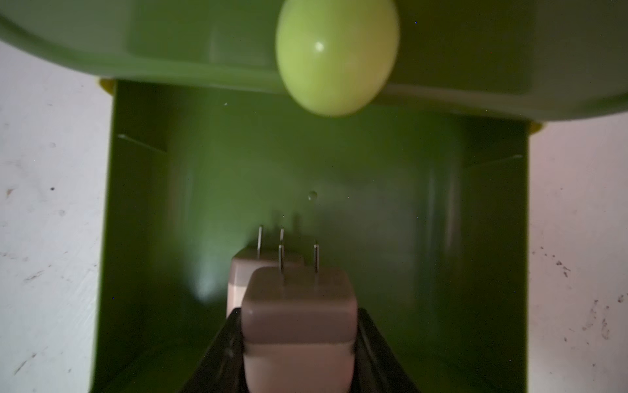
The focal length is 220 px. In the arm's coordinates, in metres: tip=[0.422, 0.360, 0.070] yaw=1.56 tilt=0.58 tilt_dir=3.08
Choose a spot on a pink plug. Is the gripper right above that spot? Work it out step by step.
Pink plug: pixel (298, 296)
Going straight down, the gripper lands at: (305, 321)
Gap right in the image ~ -0.003 m
Gap up in the image ~ 0.016 m
Image right, in the arm's axes = (cos(yaw), sin(yaw)) = (cos(1.56), sin(1.56)) = (0.011, 1.000)
Image up, in the arm's axes = (-sin(yaw), cos(yaw)) = (-1.000, 0.011)
Move = gap right * image right + gap up * image up = -0.003 * (0.011, 1.000) + 0.016 * (-1.000, 0.011) = (-0.016, -0.003) m
Goal = tip + move = (0.422, 0.360) + (-0.016, -0.003) = (0.406, 0.357) m
Length of the move = sqrt((-0.016)**2 + (-0.003)**2) = 0.016 m
Lined up (within 0.02 m)? 0.016 < 0.02, so yes
